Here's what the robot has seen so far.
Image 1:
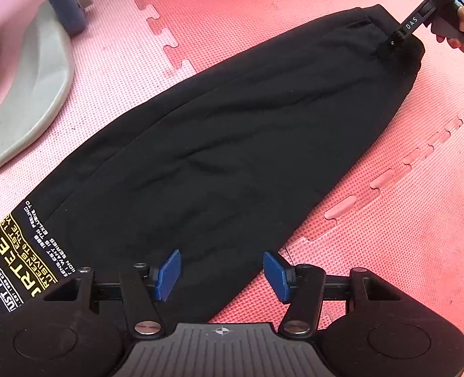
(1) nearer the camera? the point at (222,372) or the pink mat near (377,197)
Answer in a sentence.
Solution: Pretty sure it's the point at (222,372).
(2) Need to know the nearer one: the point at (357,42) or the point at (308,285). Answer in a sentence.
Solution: Pretty sure it's the point at (308,285).
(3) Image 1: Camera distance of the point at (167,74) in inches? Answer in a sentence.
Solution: The point at (167,74) sits about 11.7 inches away.
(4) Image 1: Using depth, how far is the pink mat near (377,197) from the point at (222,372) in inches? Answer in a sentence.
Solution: It's about 12.2 inches.
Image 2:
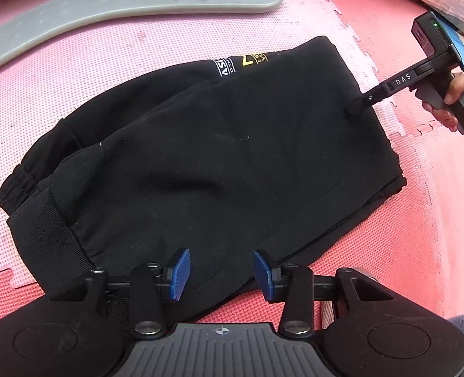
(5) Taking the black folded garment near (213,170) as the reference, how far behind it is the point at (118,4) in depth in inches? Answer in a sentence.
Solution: Depth difference is 2.1 inches.
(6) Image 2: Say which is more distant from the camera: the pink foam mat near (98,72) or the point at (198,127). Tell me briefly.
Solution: Looks like the pink foam mat near (98,72).
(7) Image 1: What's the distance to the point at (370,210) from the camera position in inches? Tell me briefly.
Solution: Around 11.3 inches.
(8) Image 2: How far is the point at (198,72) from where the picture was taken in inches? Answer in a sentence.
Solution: That's 9.3 inches.
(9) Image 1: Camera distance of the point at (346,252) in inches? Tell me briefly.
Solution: Maybe 10.7 inches.
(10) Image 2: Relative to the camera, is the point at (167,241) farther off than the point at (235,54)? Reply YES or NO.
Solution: NO
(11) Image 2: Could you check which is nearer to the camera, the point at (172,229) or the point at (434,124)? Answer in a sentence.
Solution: That's the point at (172,229).
